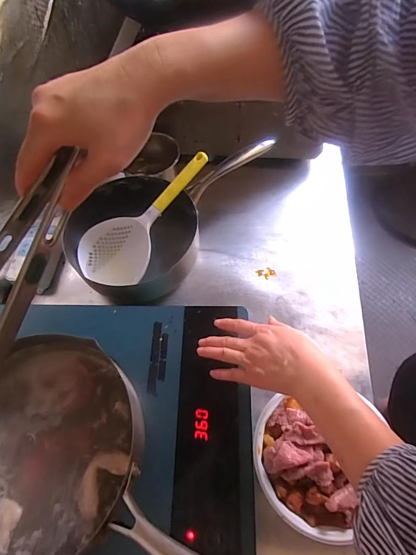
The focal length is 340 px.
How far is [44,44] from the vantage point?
659mm

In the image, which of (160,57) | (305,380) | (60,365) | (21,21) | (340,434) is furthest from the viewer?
(21,21)

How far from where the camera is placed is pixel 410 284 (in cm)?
132.3

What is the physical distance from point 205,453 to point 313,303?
29.6cm

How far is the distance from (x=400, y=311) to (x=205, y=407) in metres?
1.127

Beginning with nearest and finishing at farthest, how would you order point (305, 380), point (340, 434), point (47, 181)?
point (47, 181) < point (340, 434) < point (305, 380)

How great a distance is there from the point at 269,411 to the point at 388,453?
6.86 inches

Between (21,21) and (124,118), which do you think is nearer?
(124,118)

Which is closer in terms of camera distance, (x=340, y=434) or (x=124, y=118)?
(x=124, y=118)

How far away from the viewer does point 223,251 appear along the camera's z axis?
0.629 meters

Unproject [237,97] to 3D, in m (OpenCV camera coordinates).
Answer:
(0.024, -0.145, 0.273)

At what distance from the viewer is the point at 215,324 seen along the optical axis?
45.6cm

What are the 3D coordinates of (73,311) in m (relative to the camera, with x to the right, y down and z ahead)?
(-0.197, 0.050, 0.495)

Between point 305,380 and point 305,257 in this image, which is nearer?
point 305,380

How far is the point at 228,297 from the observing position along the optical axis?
0.586 metres

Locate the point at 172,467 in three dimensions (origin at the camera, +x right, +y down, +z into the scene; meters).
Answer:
(-0.042, 0.221, 0.395)

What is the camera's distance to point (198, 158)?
570mm

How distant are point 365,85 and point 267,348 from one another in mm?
266

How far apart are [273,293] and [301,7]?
0.418m

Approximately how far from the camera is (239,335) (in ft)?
1.412

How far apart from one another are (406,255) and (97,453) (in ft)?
4.510

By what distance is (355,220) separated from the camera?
138.0 centimetres

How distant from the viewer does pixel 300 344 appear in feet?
1.240
